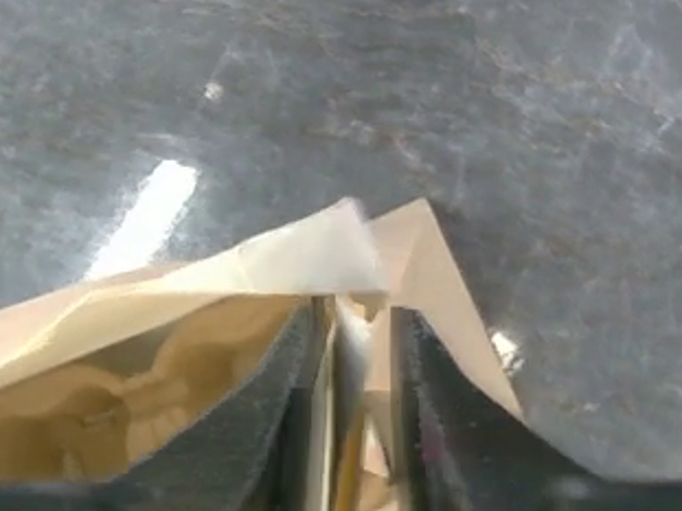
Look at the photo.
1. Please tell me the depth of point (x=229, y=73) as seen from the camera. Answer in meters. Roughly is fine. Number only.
0.44
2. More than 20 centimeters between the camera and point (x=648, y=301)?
yes
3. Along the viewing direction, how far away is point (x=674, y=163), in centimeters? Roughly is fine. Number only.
41
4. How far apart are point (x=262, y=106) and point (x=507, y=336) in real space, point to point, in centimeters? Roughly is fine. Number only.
17
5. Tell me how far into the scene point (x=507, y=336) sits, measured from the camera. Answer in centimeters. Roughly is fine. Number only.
42
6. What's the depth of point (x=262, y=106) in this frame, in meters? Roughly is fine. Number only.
0.43
